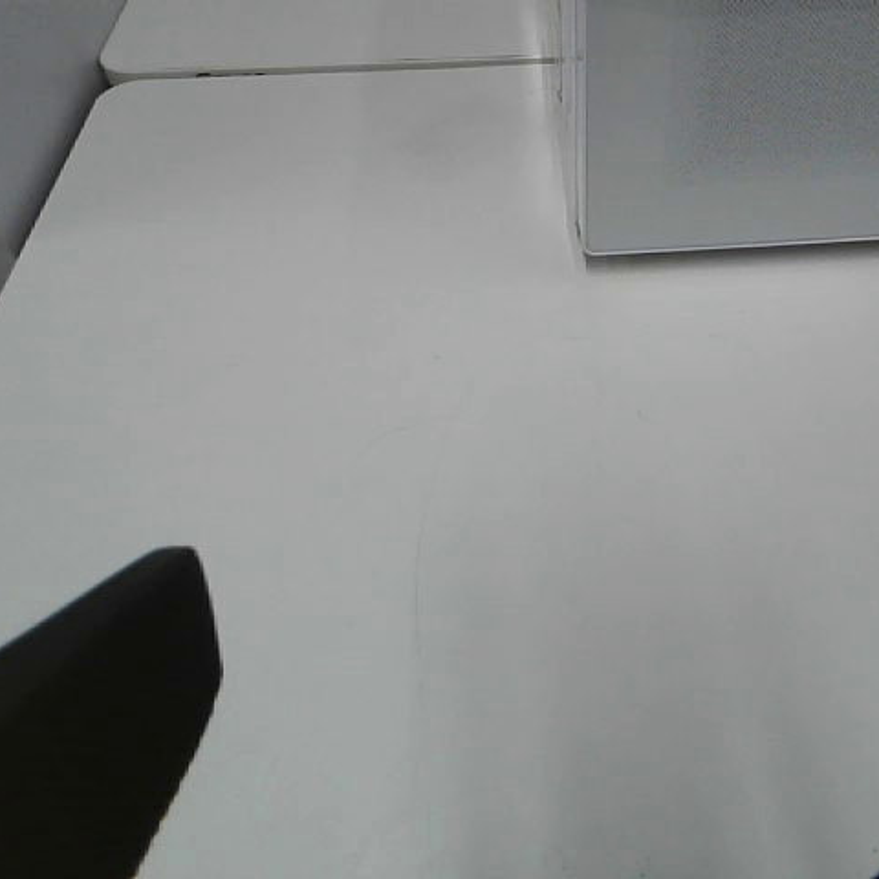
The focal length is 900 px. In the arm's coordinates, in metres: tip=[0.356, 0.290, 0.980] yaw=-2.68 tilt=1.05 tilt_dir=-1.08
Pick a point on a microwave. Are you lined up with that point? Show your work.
Microwave: pixel (733, 123)
Going straight down, the gripper lands: below the picture
Offset right in the picture ~ 0.078 m
Offset up in the picture ~ 0.353 m
Picture right, in the arm's axes = (cos(yaw), sin(yaw)) = (cos(-2.68), sin(-2.68)) = (-0.895, -0.445)
Picture up, in the arm's axes = (-sin(yaw), cos(yaw)) = (0.445, -0.895)
Move = offset right * picture right + offset up * picture up = 0.078 * (-0.895, -0.445) + 0.353 * (0.445, -0.895) = (0.087, -0.351) m
Target = tip + move = (0.356, 0.290) + (0.087, -0.351) = (0.443, -0.061) m
Distance to move = sqrt(0.087**2 + (-0.351)**2) = 0.362 m
Lined up (within 0.02 m)? 0.362 >= 0.02, so no
